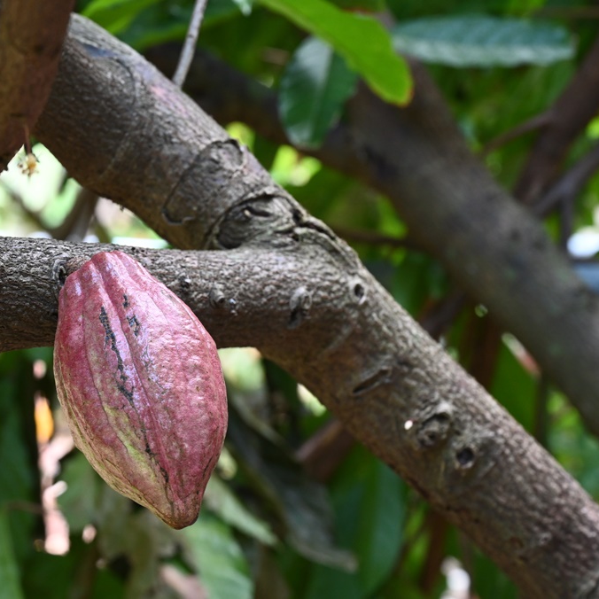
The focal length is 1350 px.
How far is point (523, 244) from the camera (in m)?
1.28
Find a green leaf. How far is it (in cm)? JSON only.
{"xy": [483, 40], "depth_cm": 134.2}
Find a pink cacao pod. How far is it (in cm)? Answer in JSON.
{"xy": [139, 385], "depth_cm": 69.2}
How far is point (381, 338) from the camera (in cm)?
87.6
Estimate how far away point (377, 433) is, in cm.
90.9
